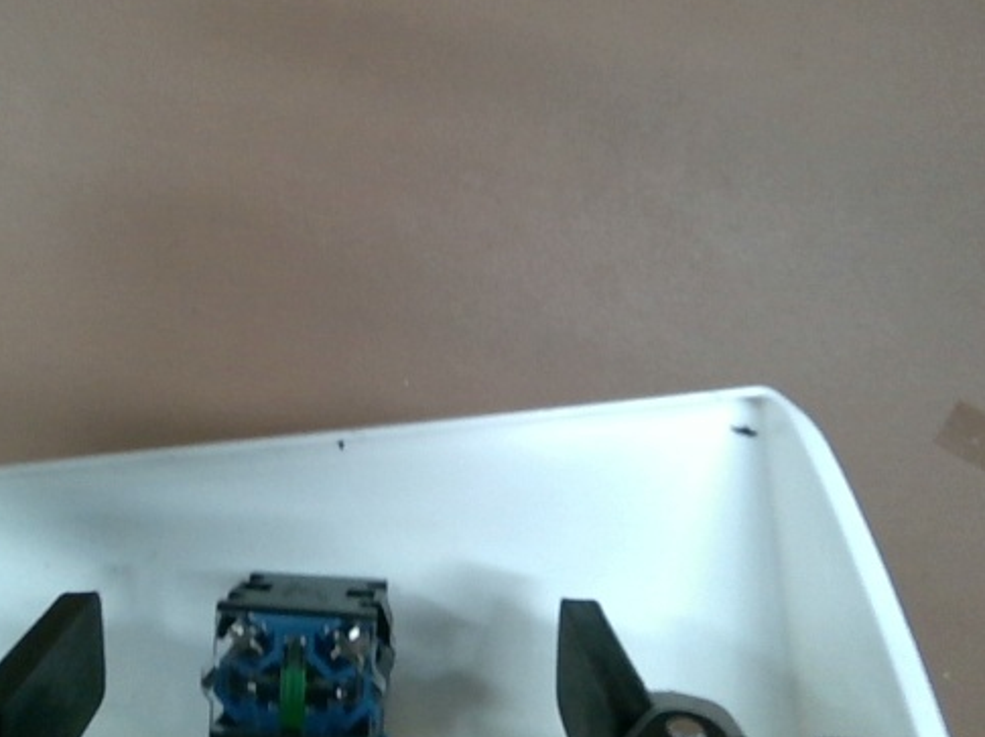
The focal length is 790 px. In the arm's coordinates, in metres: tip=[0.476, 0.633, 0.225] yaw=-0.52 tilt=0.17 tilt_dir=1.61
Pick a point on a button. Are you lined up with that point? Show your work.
Button: pixel (299, 691)
Where the gripper would land: (341, 605)
Offset right in the picture ≈ -0.007 m
Offset up in the picture ≈ -0.016 m
Picture right, in the arm's axes = (cos(yaw), sin(yaw)) = (cos(-0.52), sin(-0.52)) = (0.868, -0.497)
Picture up, in the arm's axes = (-sin(yaw), cos(yaw)) = (0.497, 0.868)
Move = offset right * picture right + offset up * picture up = -0.007 * (0.868, -0.497) + (-0.016) * (0.497, 0.868) = (-0.014, -0.010) m
Target = tip + move = (0.476, 0.633) + (-0.014, -0.010) = (0.462, 0.623) m
Distance to move = sqrt((-0.014)^2 + (-0.010)^2) = 0.017 m
Lined up (within 0.02 m)? 0.017 < 0.02, so yes
